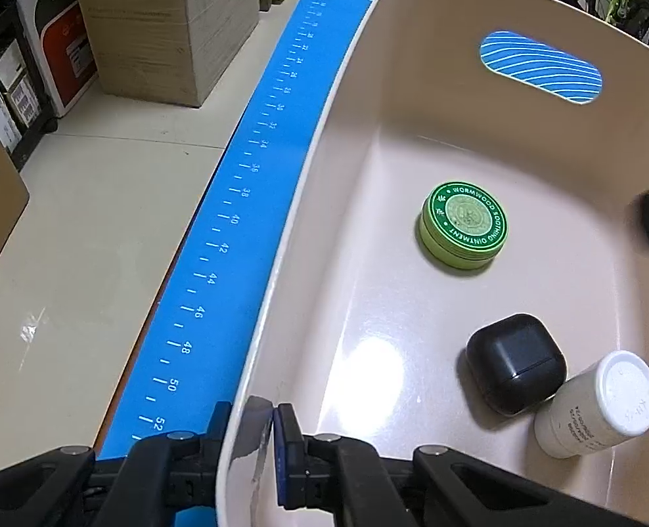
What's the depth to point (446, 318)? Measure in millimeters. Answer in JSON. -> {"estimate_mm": 245}
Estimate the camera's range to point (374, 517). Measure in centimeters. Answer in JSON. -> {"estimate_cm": 6.7}
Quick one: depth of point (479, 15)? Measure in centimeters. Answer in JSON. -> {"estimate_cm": 24.5}
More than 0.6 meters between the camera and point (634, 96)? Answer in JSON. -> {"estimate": false}
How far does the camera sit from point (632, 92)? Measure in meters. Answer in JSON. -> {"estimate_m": 0.244}
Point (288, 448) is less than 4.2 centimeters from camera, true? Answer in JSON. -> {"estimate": false}
